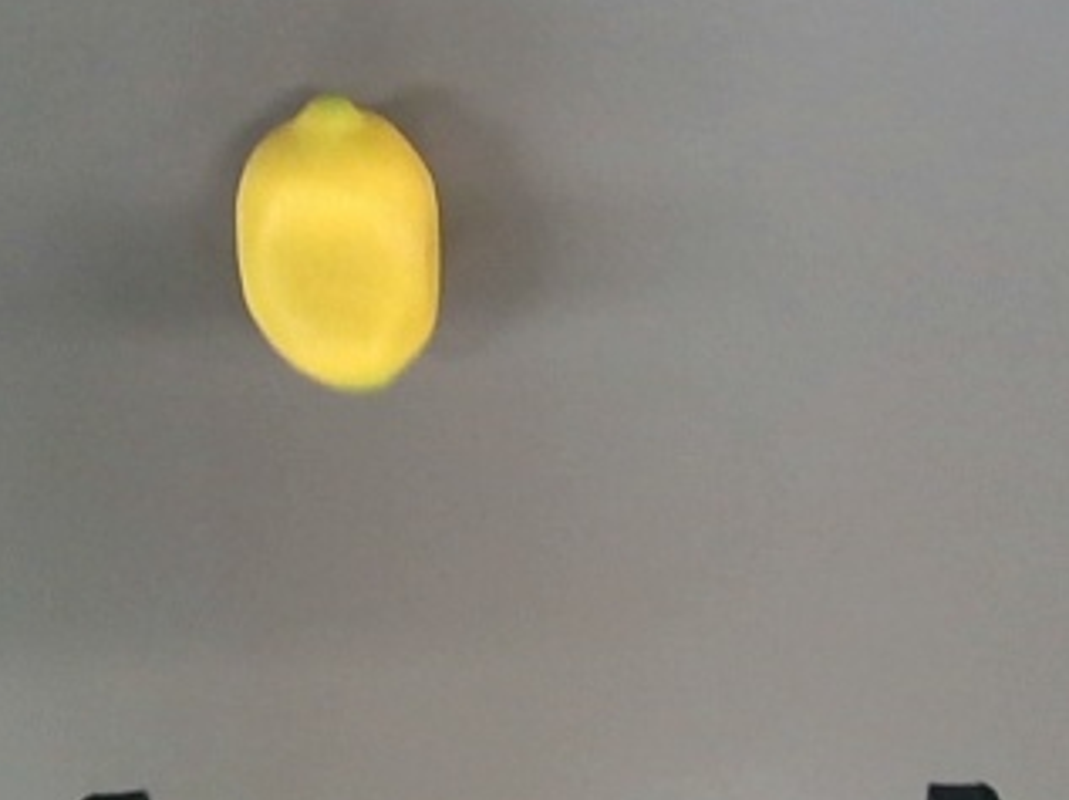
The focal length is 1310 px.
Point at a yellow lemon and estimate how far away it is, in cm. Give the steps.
Pixel: (338, 210)
Opposite edges: (338, 99), (338, 386)
Size in the image = 386 - 99 = 287 px
True size ≈ 8.7 cm
Distance from the camera = focal length × true size / size in the image = 1310 × 8.7 / 287 = 39.7 cm
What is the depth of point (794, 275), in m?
0.444
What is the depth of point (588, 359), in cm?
45.3
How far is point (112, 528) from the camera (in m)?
0.472
